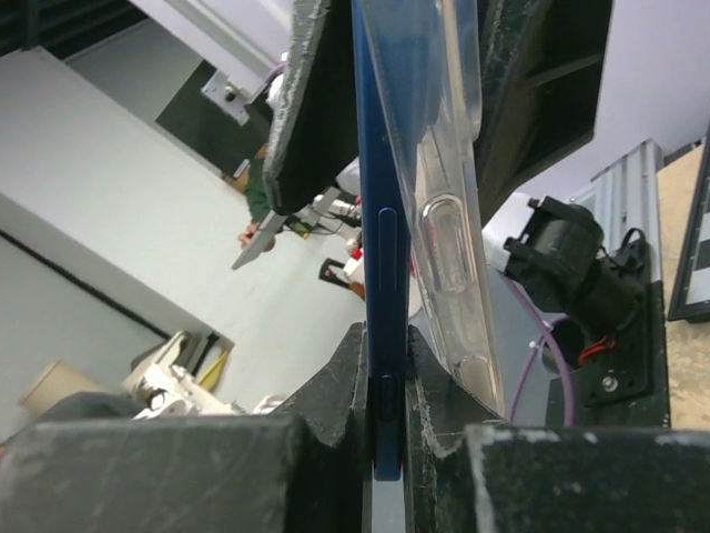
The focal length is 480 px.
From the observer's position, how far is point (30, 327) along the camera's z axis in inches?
97.30

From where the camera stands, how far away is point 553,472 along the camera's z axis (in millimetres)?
31

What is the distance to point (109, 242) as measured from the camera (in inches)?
102.44

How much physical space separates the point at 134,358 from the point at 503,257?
8.590 feet

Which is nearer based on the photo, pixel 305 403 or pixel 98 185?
pixel 305 403

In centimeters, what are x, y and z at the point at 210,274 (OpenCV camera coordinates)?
(-82.5, 4.9, 284.0)

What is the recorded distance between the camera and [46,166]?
2.61 meters

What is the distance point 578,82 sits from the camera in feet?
0.44

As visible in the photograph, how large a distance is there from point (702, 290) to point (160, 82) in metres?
3.50

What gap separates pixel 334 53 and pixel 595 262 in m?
0.40

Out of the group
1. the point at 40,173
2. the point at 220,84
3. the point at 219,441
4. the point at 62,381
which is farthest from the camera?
the point at 40,173

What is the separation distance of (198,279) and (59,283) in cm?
68.2

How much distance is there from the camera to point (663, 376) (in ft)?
1.27

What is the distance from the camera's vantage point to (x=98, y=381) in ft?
8.24

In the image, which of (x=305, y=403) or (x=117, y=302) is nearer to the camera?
(x=305, y=403)

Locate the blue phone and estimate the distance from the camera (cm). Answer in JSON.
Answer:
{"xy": [377, 268], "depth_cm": 8.9}

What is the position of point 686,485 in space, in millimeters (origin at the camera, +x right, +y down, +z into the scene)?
(22, 14, 30)

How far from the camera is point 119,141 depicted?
9.479ft
